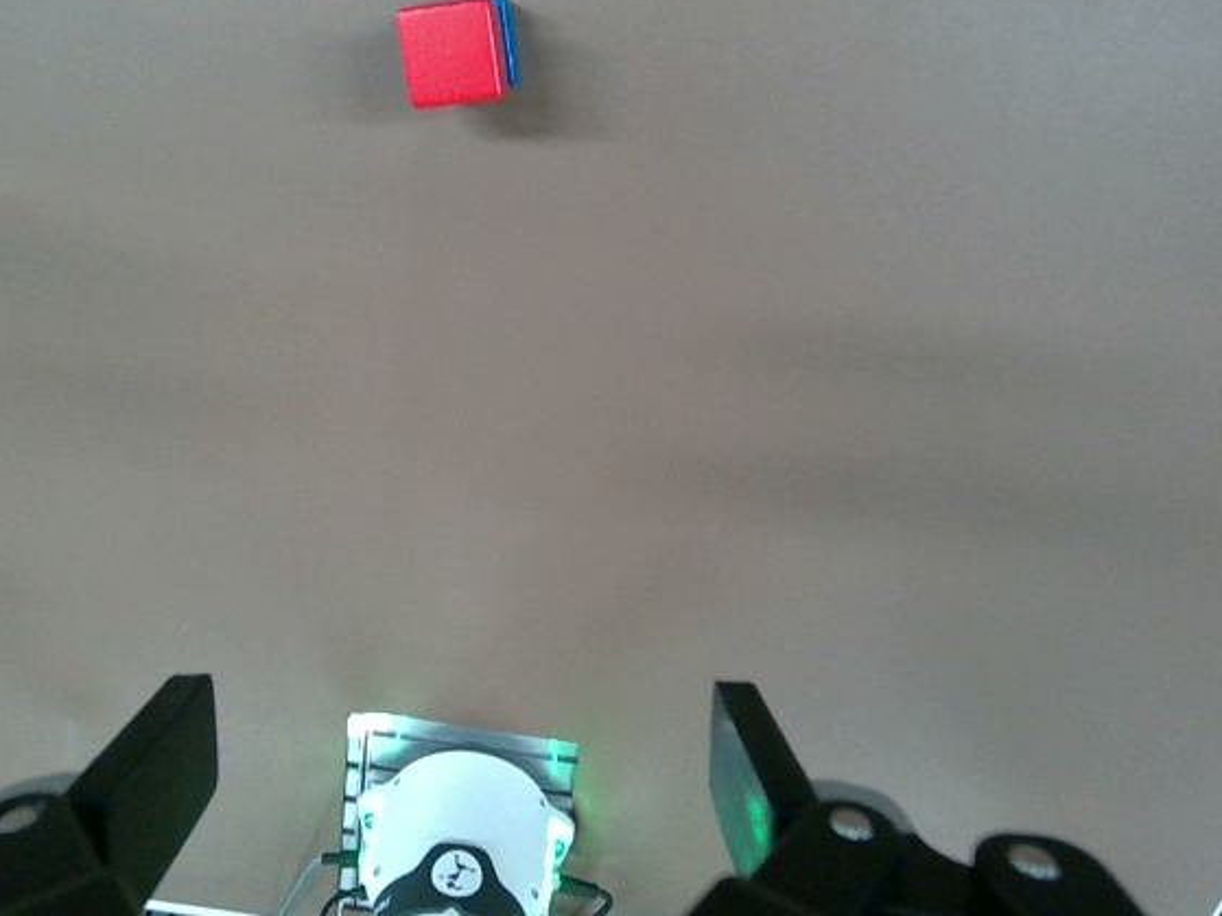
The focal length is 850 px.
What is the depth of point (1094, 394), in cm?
57.2
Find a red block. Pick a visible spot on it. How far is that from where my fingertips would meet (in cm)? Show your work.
Where the fingertips would meet: at (472, 702), depth ≈ 16.4 cm
Red block: at (451, 40), depth ≈ 44.2 cm
Forward = object depth - fingertip depth = 44.2 - 16.4 = 27.8 cm
Right of the fingertips ≈ -2.9 cm
Down from the fingertips ≈ -24.5 cm
Distance = √(forward² + right² + down²) = √(27.8² + (-2.9)² + (-24.5)²) = 37.2 cm
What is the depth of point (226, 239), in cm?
57.0
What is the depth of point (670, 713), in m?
0.686
